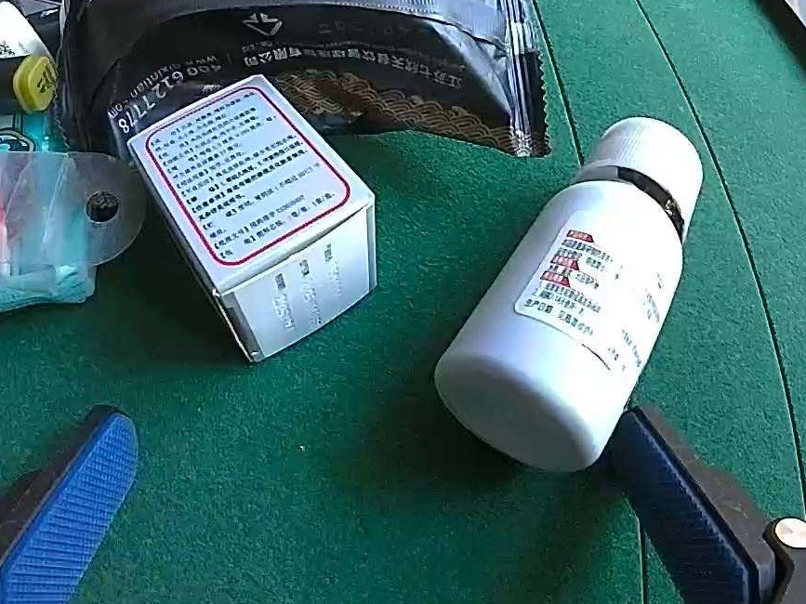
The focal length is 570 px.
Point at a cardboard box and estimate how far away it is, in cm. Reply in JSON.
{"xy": [267, 213], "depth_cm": 10.2}
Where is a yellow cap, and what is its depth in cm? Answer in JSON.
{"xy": [34, 79], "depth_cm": 11.6}
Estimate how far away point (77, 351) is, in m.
0.12
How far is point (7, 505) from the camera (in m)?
0.07
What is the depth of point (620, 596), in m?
0.09
